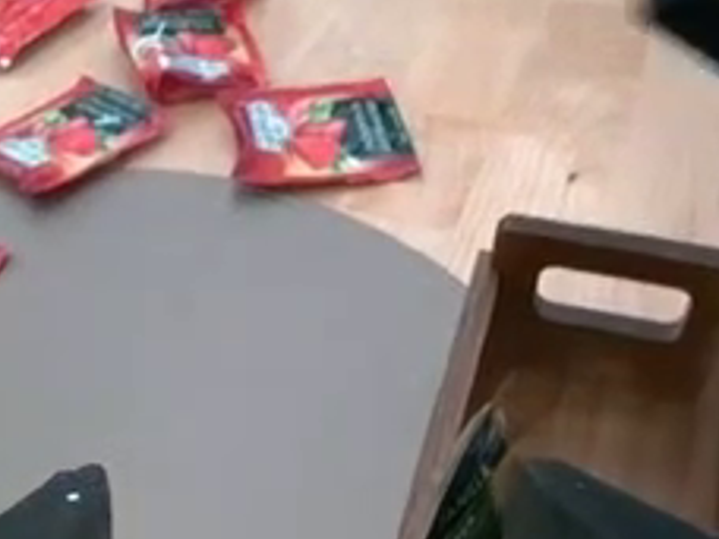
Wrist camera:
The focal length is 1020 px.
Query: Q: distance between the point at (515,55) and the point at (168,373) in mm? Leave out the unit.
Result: 225
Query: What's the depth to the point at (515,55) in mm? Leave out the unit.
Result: 473
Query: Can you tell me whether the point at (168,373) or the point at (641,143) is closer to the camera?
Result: point at (168,373)
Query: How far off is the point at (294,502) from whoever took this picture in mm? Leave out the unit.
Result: 310
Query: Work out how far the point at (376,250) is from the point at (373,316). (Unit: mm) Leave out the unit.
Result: 33
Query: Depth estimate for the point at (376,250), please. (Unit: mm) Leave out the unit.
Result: 387
